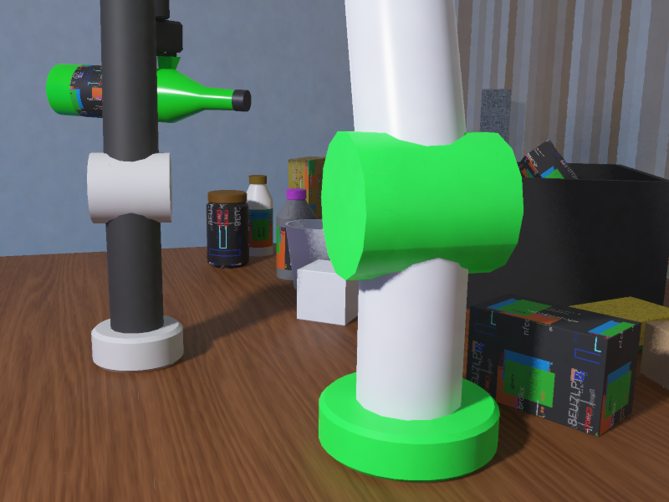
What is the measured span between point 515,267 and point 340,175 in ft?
1.52

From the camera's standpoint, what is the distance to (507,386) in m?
0.63

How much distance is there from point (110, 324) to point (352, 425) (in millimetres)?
314

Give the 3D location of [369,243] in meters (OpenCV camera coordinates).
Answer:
(0.023, -0.005, 0.472)

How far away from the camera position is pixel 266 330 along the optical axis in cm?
82.9

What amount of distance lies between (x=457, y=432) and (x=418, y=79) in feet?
0.81

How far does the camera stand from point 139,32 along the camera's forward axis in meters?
0.68

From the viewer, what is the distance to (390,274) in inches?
19.87

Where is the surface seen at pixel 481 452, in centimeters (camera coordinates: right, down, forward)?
(10.5, 14.4, 51.6)

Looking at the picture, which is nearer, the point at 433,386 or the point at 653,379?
the point at 433,386

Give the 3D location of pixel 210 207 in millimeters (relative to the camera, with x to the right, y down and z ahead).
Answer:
(-191, -66, 1113)

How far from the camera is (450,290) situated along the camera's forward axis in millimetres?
509

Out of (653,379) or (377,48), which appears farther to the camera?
(653,379)

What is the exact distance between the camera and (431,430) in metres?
0.51

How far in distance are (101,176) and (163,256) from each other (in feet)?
1.83

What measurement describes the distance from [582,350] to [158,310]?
1.303 ft

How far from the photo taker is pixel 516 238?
504mm

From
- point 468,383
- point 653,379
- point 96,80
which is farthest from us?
point 96,80

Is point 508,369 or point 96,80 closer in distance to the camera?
point 508,369

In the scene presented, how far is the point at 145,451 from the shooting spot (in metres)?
0.54

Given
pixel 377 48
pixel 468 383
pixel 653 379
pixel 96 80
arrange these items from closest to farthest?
pixel 377 48, pixel 468 383, pixel 653 379, pixel 96 80

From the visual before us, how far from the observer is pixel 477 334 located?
644 mm

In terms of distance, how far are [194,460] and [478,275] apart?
49.8 cm
